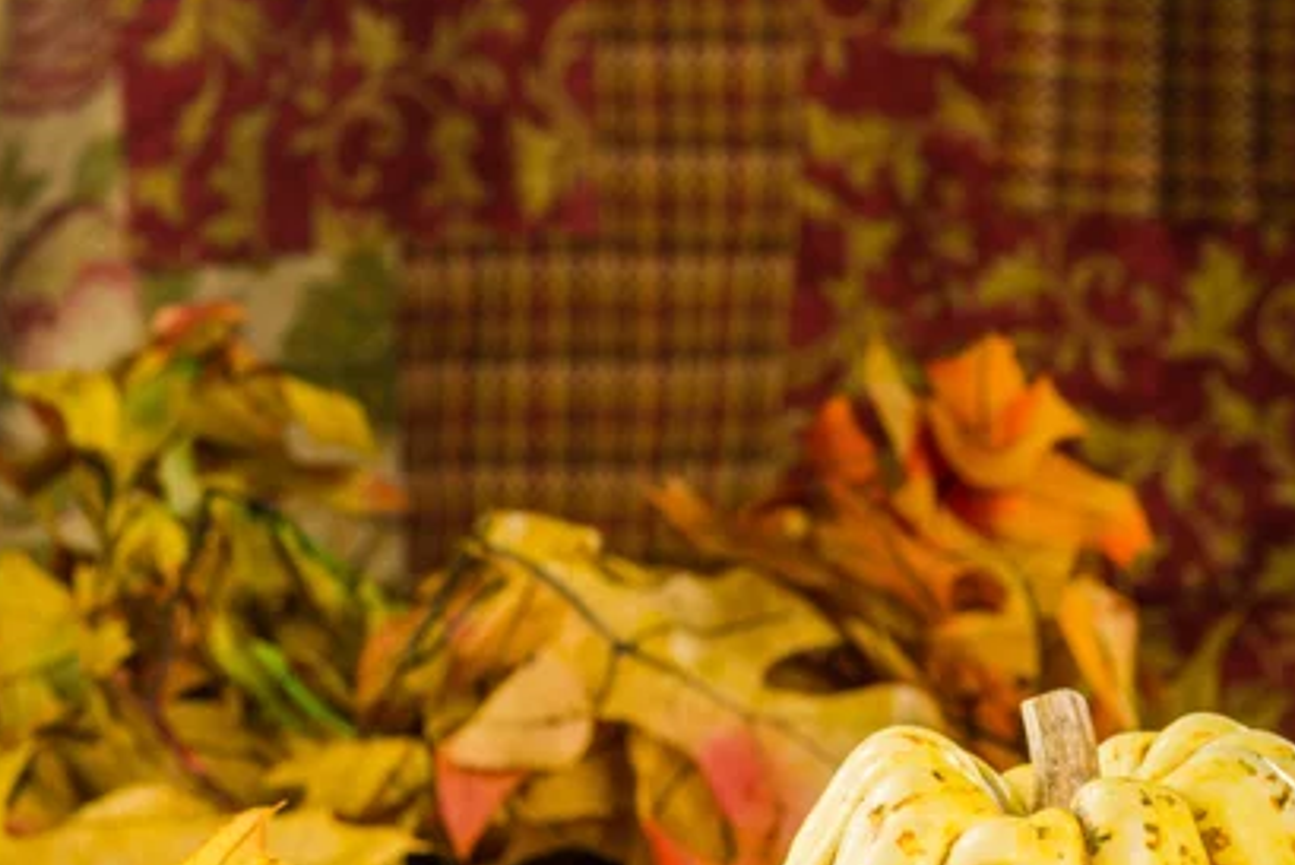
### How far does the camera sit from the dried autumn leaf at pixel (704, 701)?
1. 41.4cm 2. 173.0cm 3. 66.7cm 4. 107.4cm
4

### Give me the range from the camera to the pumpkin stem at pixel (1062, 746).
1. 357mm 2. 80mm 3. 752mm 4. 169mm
3

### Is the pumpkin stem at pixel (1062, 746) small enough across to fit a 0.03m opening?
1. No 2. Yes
2

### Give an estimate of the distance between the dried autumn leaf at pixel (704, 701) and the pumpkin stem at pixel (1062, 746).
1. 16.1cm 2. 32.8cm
2

